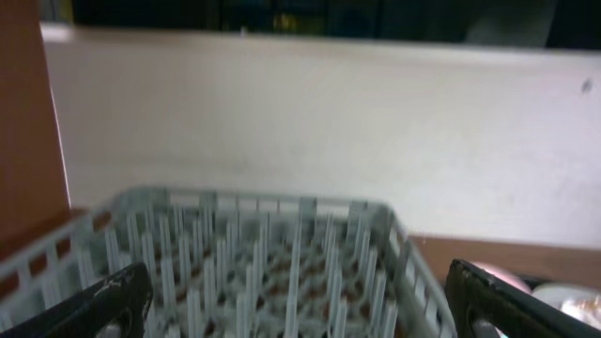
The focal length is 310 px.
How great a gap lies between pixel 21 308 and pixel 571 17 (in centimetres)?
93.0

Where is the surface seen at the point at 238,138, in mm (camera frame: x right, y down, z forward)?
(-131, -64, 631)

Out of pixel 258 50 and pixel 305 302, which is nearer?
pixel 305 302

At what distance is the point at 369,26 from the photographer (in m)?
0.569

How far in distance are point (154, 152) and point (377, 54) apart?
498 mm

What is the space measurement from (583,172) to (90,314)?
820 millimetres

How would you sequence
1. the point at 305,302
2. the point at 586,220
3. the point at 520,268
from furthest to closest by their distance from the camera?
the point at 586,220
the point at 520,268
the point at 305,302

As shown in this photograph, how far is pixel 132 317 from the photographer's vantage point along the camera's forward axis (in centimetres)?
8.5

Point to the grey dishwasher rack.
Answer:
[263, 253]

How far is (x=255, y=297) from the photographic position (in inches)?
16.56

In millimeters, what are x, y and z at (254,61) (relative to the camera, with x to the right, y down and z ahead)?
(-89, -208, 585)

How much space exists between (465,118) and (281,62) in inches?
14.70

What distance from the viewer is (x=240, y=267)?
49.1cm

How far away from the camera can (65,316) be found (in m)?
0.062

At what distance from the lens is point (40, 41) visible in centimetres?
58.9

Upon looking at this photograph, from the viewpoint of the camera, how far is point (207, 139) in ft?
2.084

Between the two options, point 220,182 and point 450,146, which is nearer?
point 450,146

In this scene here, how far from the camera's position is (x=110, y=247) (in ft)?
1.438
